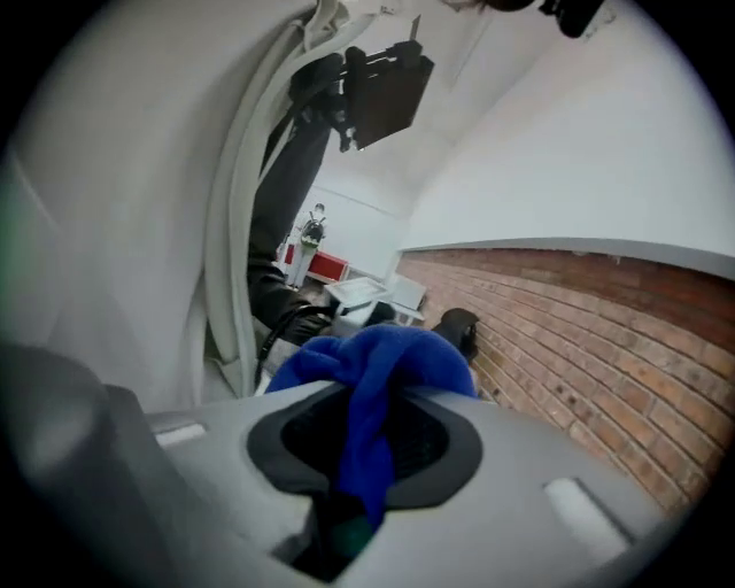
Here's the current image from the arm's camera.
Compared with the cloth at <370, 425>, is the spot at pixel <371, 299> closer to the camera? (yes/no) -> no
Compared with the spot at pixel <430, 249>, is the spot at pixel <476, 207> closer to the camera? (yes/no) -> yes
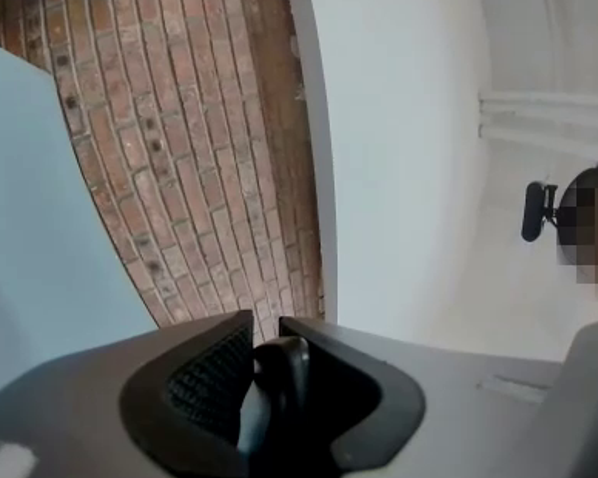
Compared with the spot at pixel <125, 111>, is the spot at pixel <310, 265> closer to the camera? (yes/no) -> no
